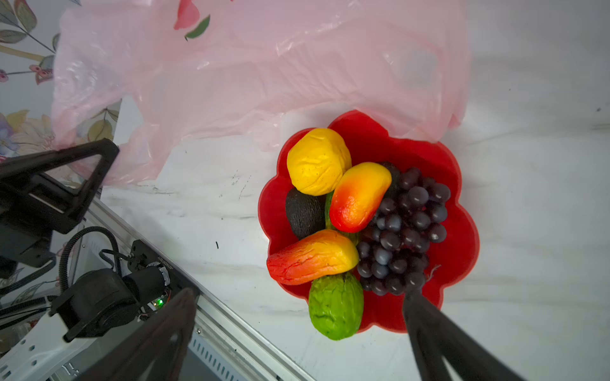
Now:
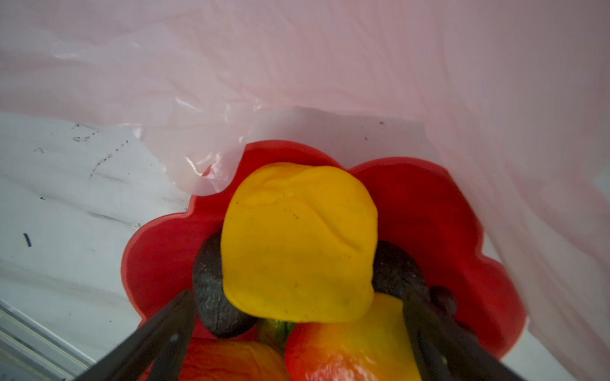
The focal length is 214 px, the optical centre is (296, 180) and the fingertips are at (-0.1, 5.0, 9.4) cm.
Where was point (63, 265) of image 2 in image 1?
[231, 255]
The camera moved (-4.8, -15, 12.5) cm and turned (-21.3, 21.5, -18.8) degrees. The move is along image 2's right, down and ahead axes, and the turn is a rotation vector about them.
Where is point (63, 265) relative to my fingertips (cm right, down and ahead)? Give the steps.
In image 1: (231, 255)
Lens distortion: small
With the camera's turn undone = (231, 255) rotated by (21.3, -21.5, 18.8) degrees = (120, 136)
Disparity in y = 136 - 265 = -129 px
Pixels from centre = 136 - 180 = -44 px
Depth = (focal length * move down - pixels from centre * move ahead) / disparity = (214 * (-15) - (-44) * 12.5) / (-129) = (-3210 - (-550)) / (-129) = -2660 / (-129) = 20.6 cm
Right of the camera ≈ -22.6 cm
Down from the camera ≈ 7.7 cm
From the fingertips = (right, down, depth) - fingertips = (-22.6, 7.7, 20.6) - (-0.1, 5.0, 9.4) = (-22.5, 2.7, 11.2) cm
Is that point where the fingertips would close? no
